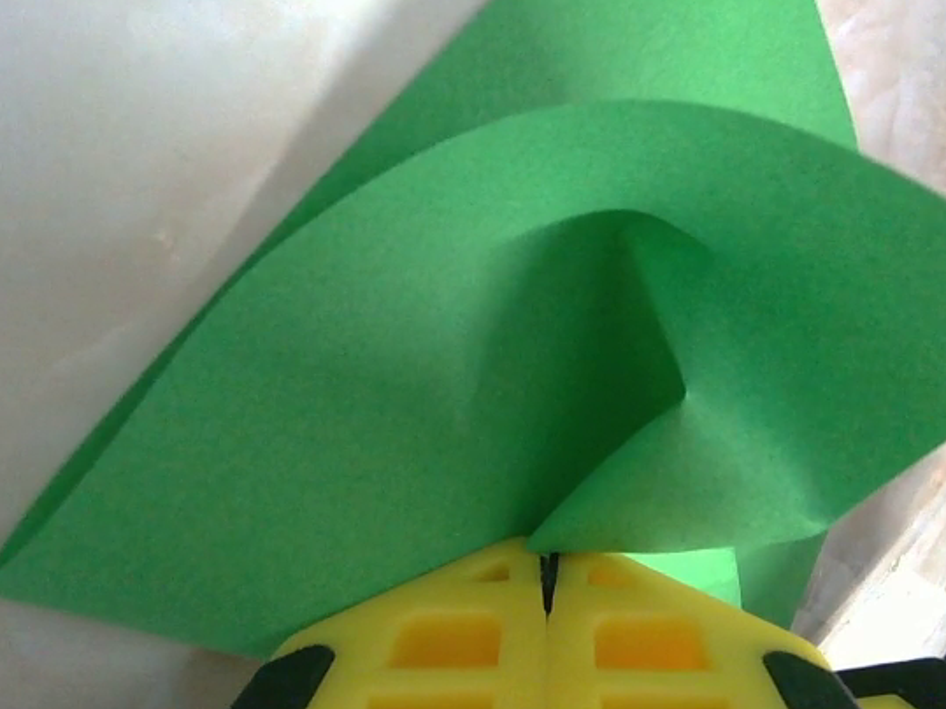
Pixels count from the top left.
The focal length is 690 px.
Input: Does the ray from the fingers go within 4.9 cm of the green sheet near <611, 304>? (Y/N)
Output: Y
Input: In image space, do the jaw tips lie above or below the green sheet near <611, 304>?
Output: below
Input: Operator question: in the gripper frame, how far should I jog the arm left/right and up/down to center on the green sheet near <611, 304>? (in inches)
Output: right by 0.3 in and up by 1.5 in
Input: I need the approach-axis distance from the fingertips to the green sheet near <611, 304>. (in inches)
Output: approx. 0.2 in
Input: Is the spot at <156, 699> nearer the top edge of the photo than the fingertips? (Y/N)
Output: N
